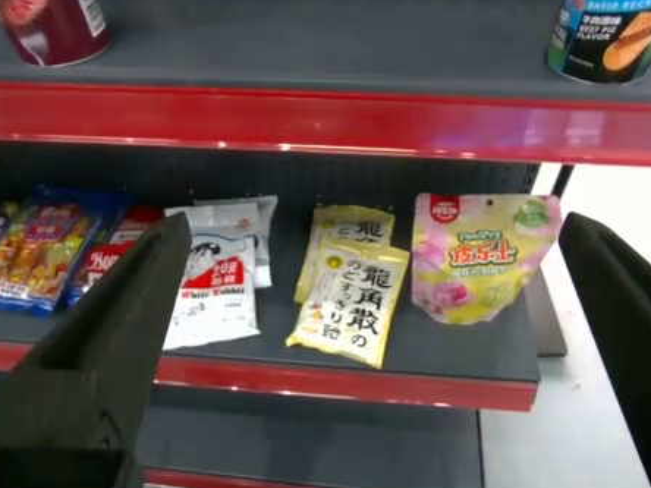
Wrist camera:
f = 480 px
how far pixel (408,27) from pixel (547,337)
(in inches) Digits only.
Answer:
41
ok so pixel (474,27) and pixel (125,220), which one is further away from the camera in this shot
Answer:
pixel (125,220)
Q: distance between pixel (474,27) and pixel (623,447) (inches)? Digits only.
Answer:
43
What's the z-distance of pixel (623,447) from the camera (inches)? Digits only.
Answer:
42
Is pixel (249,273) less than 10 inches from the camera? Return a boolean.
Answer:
false
